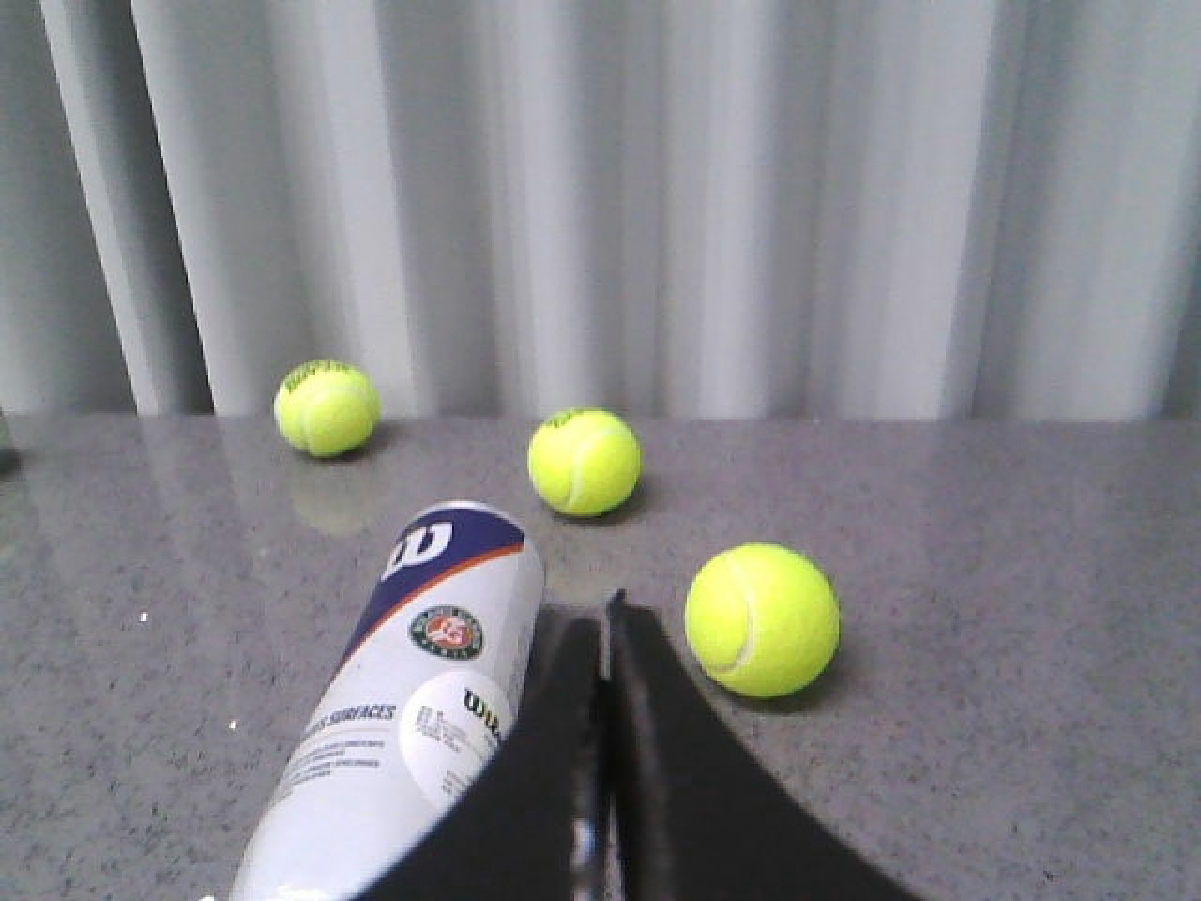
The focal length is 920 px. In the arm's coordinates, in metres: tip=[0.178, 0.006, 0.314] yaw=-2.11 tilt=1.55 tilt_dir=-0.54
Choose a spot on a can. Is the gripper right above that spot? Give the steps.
Can: pixel (404, 712)
Where the gripper would land: below the image
Offset right in the image ≈ -0.072 m
Offset up in the image ≈ 0.155 m
Image right, in the arm's axes = (cos(yaw), sin(yaw)) = (cos(-2.11), sin(-2.11)) = (-0.513, -0.858)
Image up, in the arm's axes = (-sin(yaw), cos(yaw)) = (0.858, -0.513)
Move = offset right × image right + offset up × image up = -0.072 × (-0.513, -0.858) + 0.155 × (0.858, -0.513) = (0.170, -0.018) m
Goal = tip + move = (0.178, 0.006) + (0.170, -0.018) = (0.348, -0.012) m
Length of the move = √(0.170² + (-0.018)²) = 0.171 m
Lined up (within 0.02 m)? 0.171 ≥ 0.02, so no
